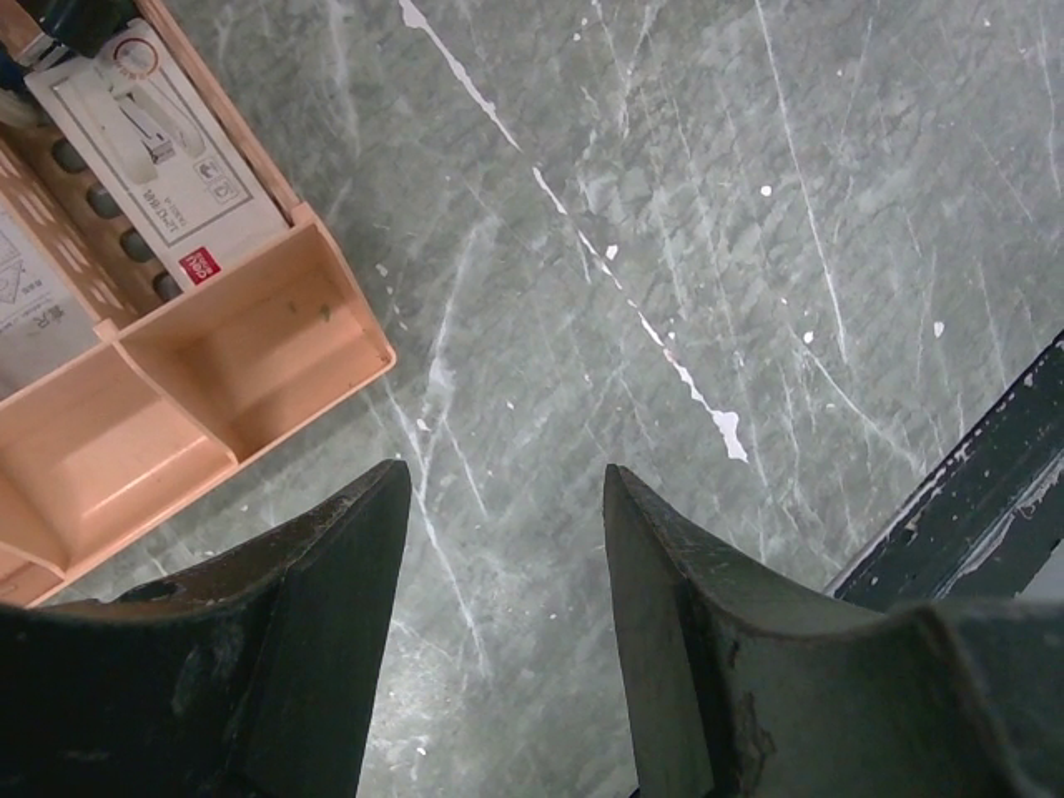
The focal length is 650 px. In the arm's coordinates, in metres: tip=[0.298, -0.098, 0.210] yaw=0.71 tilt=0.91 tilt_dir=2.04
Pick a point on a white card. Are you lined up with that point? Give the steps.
White card: at (142, 140)
Where the gripper would land, going straight down: (427, 442)
Error right in the image ≈ -0.125 m
Error up in the image ≈ 0.130 m
Image right, in the arm's axes = (cos(yaw), sin(yaw)) = (cos(0.71), sin(0.71)) = (0.758, 0.652)
Image up, in the arm's axes = (-sin(yaw), cos(yaw)) = (-0.652, 0.758)
Move = error right · image right + error up · image up = -0.125 · (0.758, 0.652) + 0.130 · (-0.652, 0.758) = (-0.180, 0.017) m
New position = tip + move = (0.298, -0.098) + (-0.180, 0.017) = (0.118, -0.081) m
Distance to move = √((-0.180)² + 0.017²) = 0.181 m
Lined up (within 0.02 m)? 0.181 ≥ 0.02, so no
